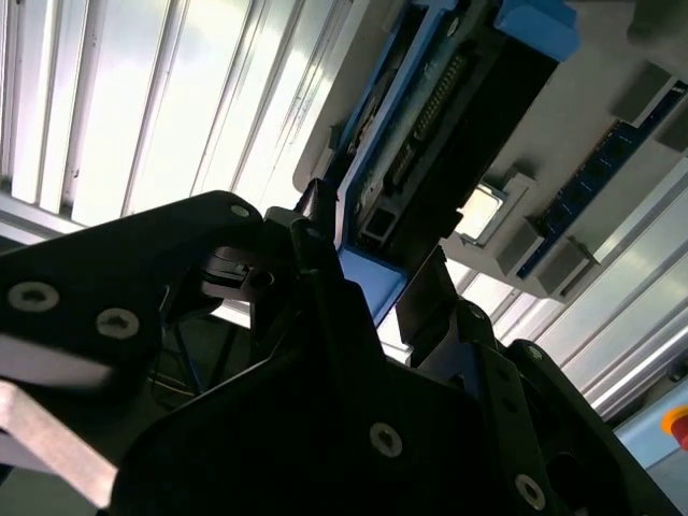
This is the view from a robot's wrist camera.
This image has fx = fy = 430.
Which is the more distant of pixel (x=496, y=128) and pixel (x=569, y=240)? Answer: pixel (x=569, y=240)
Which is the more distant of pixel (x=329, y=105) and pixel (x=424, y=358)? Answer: pixel (x=329, y=105)
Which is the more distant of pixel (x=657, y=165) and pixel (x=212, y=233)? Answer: pixel (x=657, y=165)
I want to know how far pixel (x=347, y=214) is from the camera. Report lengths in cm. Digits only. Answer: 12.8
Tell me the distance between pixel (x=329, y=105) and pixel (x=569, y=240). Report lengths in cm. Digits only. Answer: 18.2
